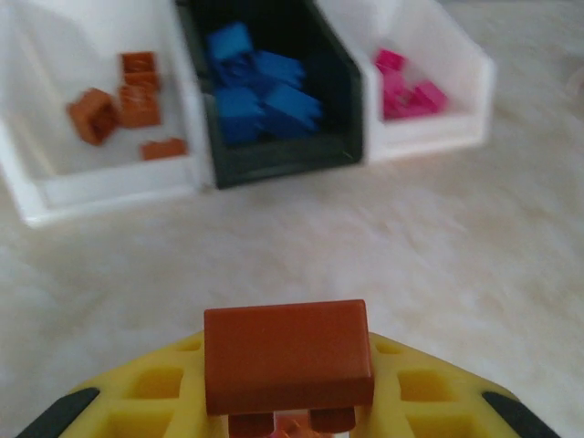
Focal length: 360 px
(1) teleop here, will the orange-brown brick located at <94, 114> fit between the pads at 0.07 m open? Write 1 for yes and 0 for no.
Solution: 1
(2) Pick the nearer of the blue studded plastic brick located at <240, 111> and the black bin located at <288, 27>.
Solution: the blue studded plastic brick
